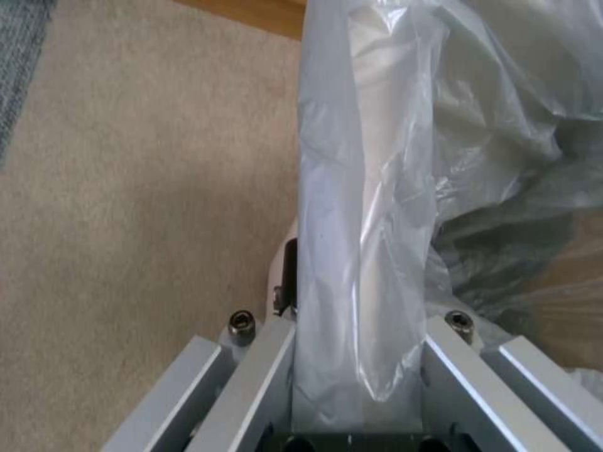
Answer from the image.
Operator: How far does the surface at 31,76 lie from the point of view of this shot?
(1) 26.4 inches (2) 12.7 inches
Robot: (2)
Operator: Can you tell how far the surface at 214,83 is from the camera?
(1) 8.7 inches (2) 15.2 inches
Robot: (2)
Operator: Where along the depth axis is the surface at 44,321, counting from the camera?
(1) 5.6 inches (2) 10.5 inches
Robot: (2)
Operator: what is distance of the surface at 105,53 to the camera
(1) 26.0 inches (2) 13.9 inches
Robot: (2)
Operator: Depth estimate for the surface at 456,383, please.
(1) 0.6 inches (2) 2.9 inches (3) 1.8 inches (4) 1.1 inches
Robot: (2)
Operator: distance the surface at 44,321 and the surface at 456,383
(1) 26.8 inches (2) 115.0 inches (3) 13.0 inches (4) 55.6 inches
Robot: (3)
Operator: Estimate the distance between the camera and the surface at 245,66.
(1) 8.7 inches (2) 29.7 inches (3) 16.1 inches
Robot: (3)
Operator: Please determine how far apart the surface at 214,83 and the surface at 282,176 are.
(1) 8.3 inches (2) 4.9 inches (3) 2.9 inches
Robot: (2)
